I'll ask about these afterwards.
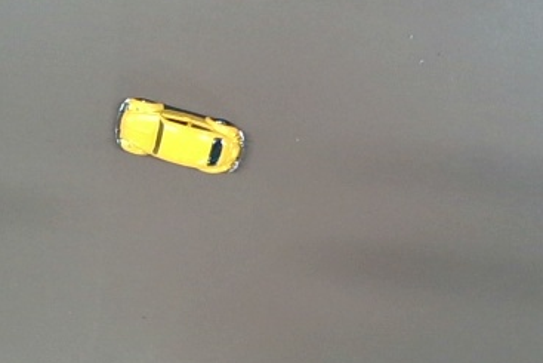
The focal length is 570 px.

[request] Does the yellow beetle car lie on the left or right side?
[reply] left
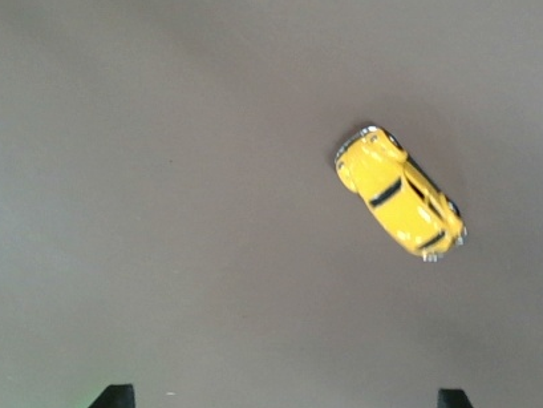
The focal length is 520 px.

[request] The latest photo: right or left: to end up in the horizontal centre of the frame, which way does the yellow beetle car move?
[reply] left
